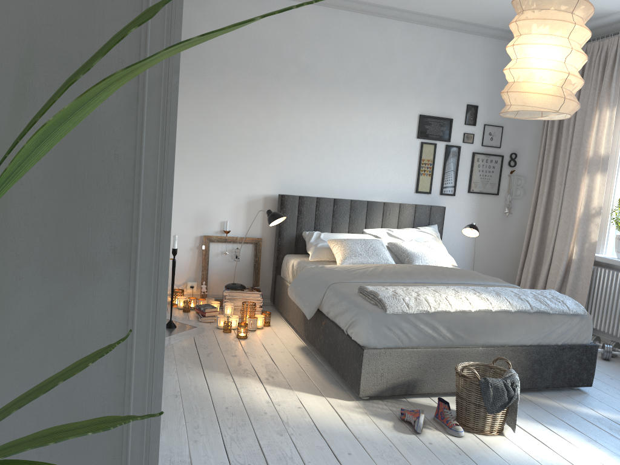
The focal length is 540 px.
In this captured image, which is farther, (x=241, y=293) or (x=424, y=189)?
(x=424, y=189)

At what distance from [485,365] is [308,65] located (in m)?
3.12

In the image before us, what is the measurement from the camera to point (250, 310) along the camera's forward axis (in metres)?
4.25

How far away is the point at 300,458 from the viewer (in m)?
2.37

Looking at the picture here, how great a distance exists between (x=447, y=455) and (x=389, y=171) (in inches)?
126

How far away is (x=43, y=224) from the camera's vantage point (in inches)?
39.0

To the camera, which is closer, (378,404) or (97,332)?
(97,332)

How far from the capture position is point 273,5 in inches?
185

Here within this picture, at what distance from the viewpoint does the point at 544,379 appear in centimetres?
337

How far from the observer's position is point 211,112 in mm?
4666

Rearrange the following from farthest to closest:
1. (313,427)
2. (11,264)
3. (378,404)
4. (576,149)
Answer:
(576,149)
(378,404)
(313,427)
(11,264)

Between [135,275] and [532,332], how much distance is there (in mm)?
2808

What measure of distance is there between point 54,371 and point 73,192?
35 cm

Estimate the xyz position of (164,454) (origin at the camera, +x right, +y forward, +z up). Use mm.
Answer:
(-626, 2308, -912)

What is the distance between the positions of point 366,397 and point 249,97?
2871 mm

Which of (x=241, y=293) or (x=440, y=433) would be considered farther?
(x=241, y=293)

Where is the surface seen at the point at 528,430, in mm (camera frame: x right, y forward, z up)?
(1162, 2849, -997)

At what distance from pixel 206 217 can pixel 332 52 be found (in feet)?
6.19

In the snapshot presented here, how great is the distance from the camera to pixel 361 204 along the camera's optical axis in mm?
5023

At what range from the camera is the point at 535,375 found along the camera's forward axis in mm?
3341

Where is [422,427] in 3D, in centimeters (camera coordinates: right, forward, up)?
(56, 269, -93)

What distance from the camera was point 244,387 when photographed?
3.09 meters

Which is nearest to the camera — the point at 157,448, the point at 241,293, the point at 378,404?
the point at 157,448
